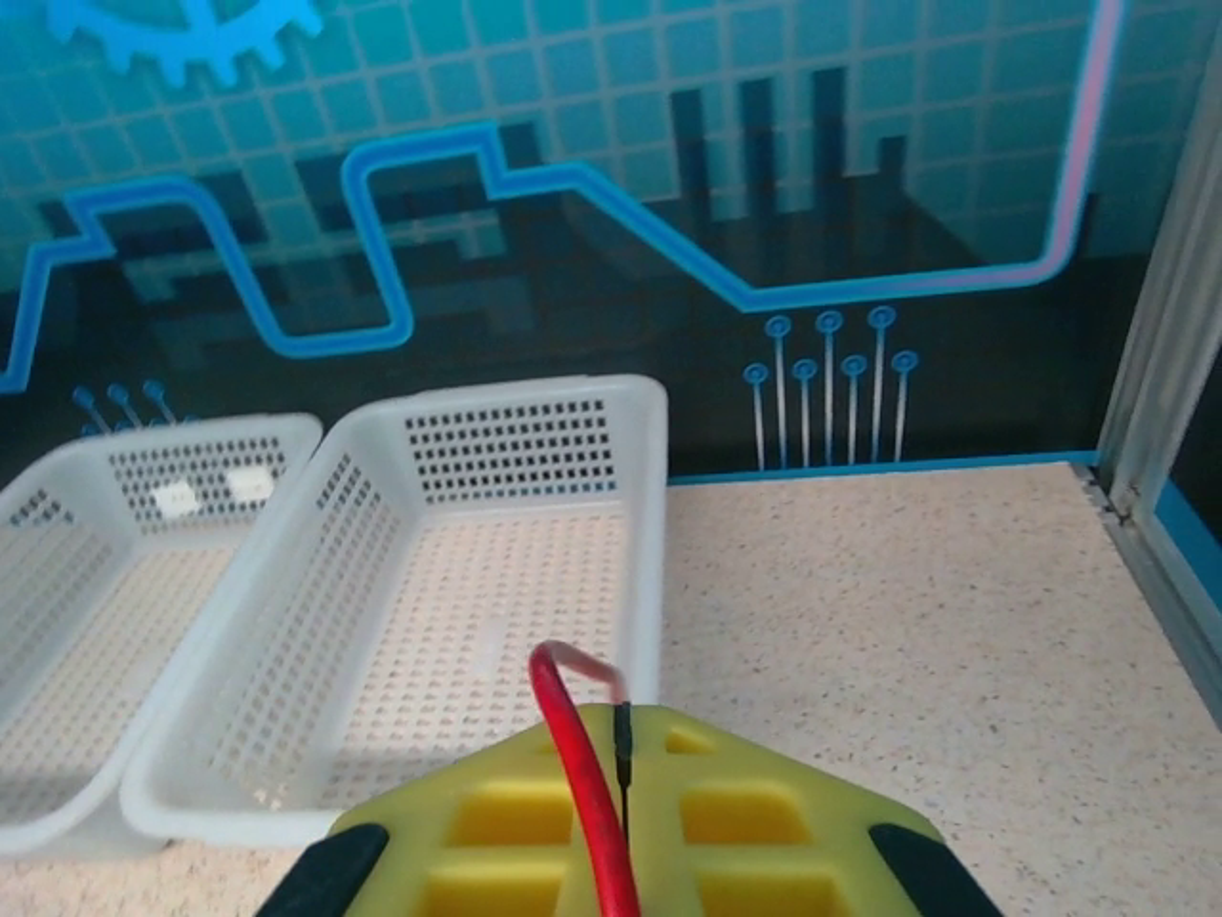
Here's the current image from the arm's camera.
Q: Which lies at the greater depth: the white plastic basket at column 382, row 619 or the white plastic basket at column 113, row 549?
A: the white plastic basket at column 113, row 549
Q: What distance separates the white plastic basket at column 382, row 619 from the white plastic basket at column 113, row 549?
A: 29.3 centimeters
